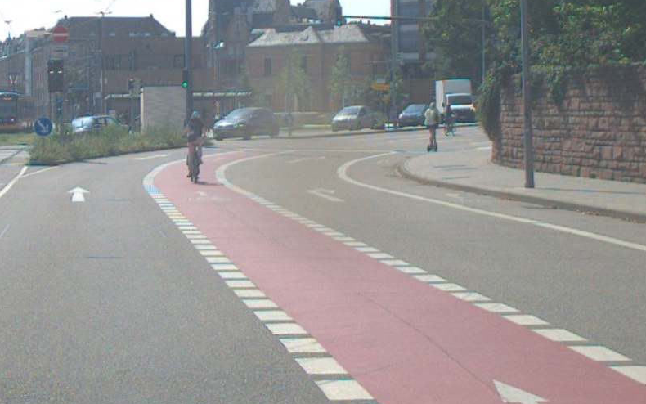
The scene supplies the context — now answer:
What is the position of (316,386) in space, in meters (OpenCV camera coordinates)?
(-0.04, 0.99, 7.62)

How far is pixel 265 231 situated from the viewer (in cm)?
1795

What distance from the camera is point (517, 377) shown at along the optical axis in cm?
792

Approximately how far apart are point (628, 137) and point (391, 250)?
14268 millimetres

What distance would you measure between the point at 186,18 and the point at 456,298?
48377 millimetres

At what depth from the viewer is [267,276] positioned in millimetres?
12952

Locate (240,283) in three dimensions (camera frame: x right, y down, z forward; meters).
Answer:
(-0.77, 0.72, 12.31)

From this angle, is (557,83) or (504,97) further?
(504,97)

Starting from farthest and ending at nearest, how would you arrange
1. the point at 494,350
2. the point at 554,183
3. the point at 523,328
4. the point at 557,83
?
1. the point at 557,83
2. the point at 554,183
3. the point at 523,328
4. the point at 494,350

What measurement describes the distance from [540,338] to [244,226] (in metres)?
9.76

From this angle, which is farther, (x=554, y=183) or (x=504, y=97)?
(x=504, y=97)

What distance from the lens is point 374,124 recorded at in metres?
79.2

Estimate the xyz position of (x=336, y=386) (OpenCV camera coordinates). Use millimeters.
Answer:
(68, 1004, 7722)

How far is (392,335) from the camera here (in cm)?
929

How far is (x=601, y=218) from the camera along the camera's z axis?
20818 millimetres

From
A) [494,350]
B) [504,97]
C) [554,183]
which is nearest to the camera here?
[494,350]

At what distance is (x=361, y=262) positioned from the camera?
14.2 meters

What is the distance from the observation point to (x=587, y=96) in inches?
1204

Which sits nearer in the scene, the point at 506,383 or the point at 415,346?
the point at 506,383

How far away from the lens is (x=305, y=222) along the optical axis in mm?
19479

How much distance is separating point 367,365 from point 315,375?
50cm

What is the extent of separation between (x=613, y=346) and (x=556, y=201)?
15325 millimetres

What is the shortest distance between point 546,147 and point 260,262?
20335mm
